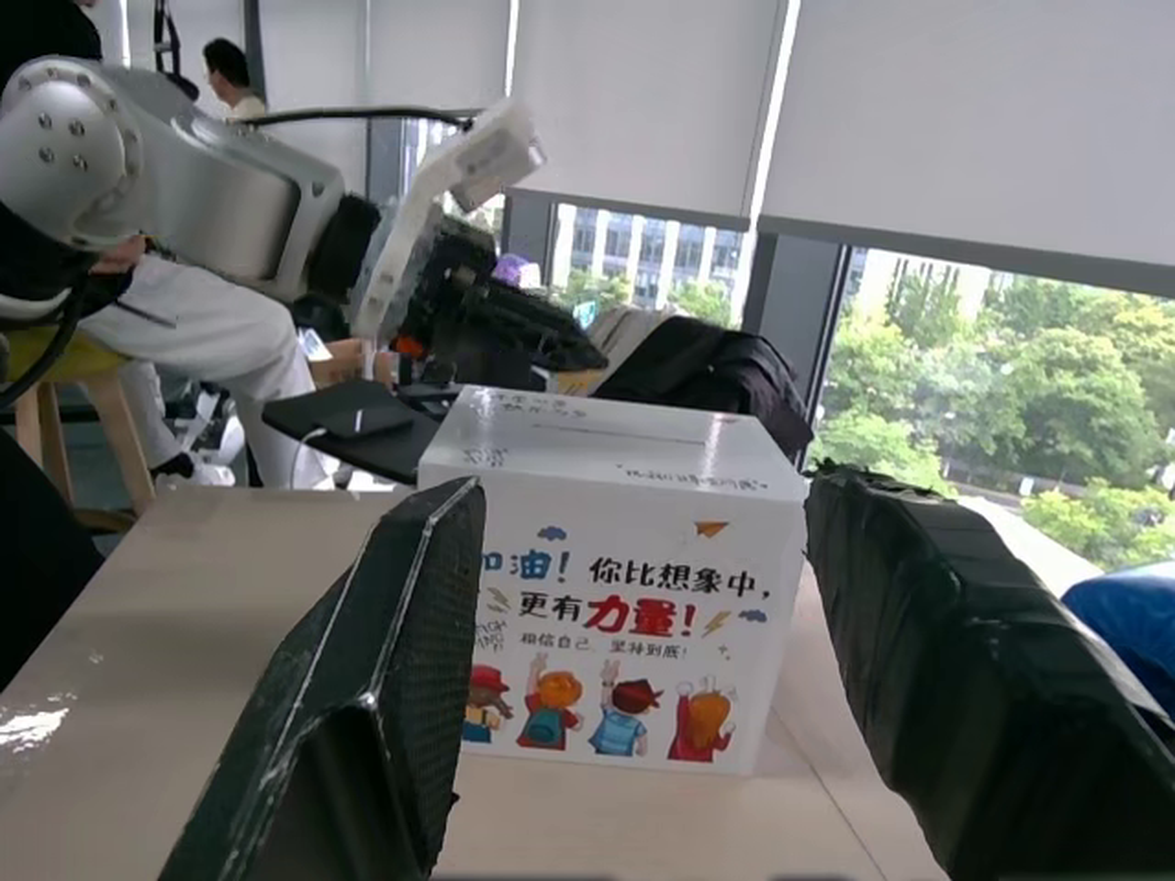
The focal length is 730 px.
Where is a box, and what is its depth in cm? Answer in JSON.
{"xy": [617, 588], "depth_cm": 30.8}
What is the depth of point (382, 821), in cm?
6.4
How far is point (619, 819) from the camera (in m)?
0.312
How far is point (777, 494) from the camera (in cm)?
29.9
